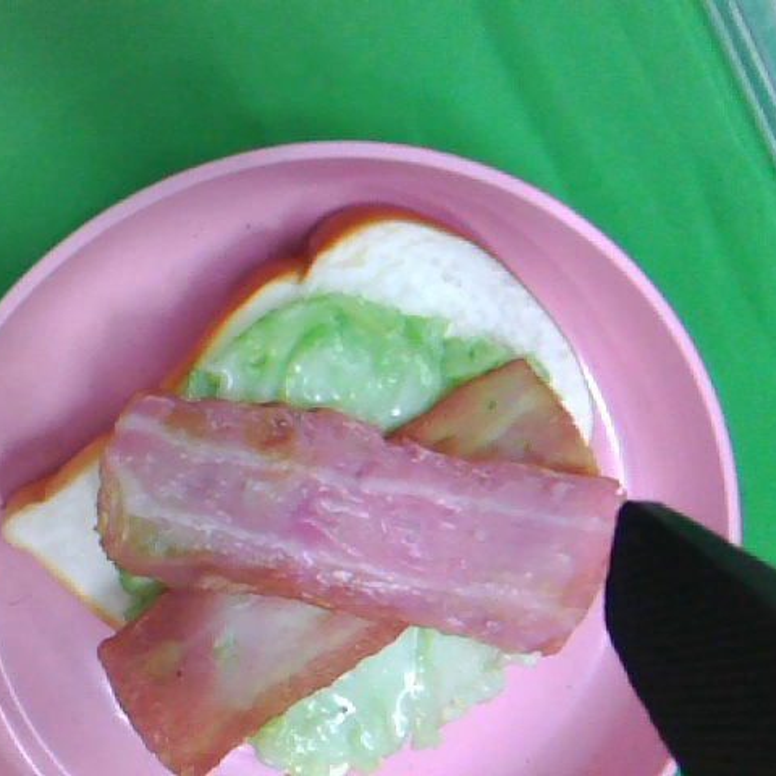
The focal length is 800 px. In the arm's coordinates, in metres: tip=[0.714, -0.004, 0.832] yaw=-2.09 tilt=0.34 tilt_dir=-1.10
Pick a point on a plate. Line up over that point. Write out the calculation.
Plate: at (109, 307)
Spot straight below the gripper: (228, 468)
Gap right in the image ~ -0.027 m
Gap up in the image ~ 0.037 m
Image right, in the arm's axes = (cos(yaw), sin(yaw)) = (cos(-2.09), sin(-2.09)) = (-0.496, -0.868)
Image up, in the arm's axes = (-sin(yaw), cos(yaw)) = (0.868, -0.496)
Move = gap right * image right + gap up * image up = -0.027 * (-0.496, -0.868) + 0.037 * (0.868, -0.496) = (0.046, 0.005) m
Goal = tip + move = (0.714, -0.004) + (0.046, 0.005) = (0.760, 0.001) m
Distance to move = sqrt(0.046**2 + 0.005**2) = 0.046 m
Lined up before the move (within 0.02 m)? 0.046 >= 0.02, so no
